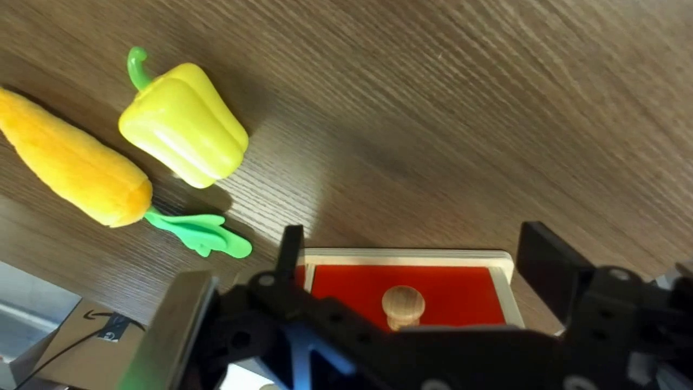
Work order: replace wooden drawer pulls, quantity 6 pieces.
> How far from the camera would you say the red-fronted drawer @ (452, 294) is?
22.8 cm.
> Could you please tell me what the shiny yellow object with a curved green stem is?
It is a toy yellow bell pepper.
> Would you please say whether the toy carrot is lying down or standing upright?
The toy carrot is lying down on its side.
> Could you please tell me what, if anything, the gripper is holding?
The gripper does not appear to be holding anything, as its jaws are spread apart.
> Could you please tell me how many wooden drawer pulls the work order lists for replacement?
The work order lists 6 pieces.
